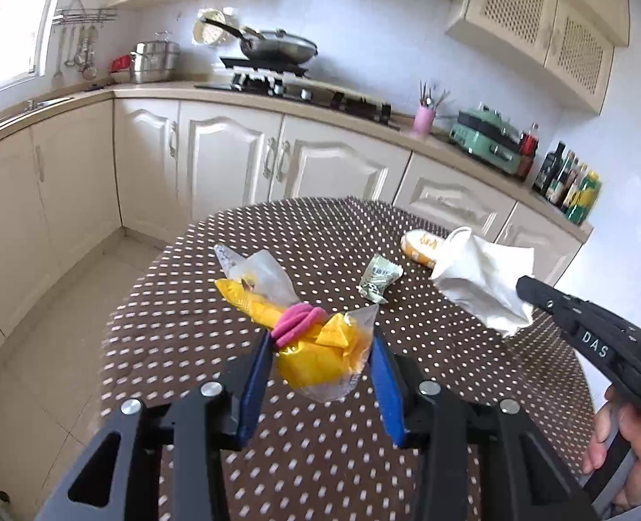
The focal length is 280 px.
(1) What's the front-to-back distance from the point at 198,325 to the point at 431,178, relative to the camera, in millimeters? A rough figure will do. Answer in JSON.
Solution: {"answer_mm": 600}
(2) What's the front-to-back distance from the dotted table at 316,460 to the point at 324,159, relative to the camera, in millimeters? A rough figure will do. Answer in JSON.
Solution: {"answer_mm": 700}
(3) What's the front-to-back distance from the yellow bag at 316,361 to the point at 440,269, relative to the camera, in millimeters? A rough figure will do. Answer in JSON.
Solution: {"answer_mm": 87}
